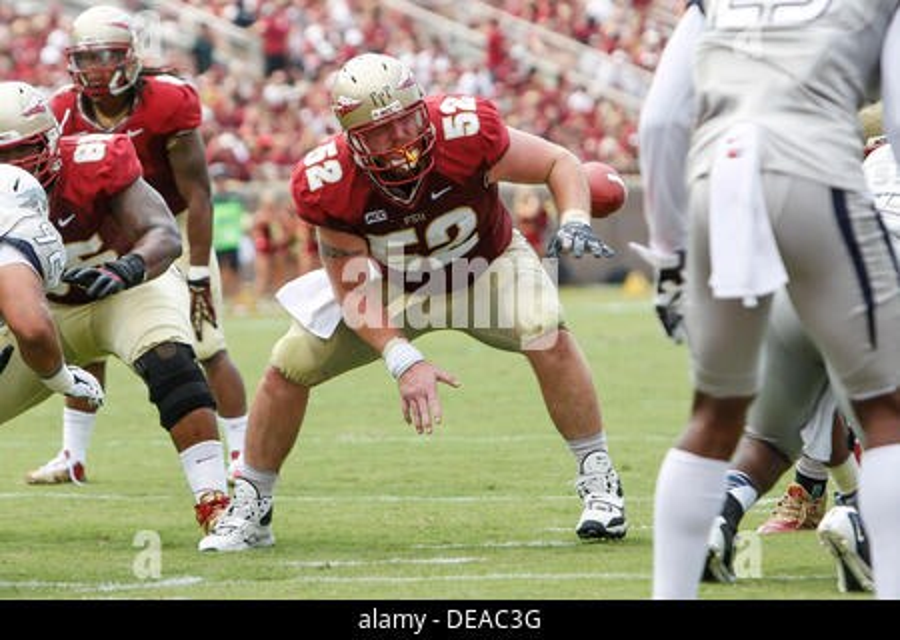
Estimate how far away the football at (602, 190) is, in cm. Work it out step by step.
Edge pixels: (596, 161), (604, 218)
Actual size ≈ 19.1 cm
Size in pixels = sqrt((604 - 596)^2 + (218 - 161)^2) = 58 px
Focal length ≈ 3170 px
Distance from the camera = focal length * actual size / size in pixels = 3170 * 19.1 / 58 = 1043.9 cm
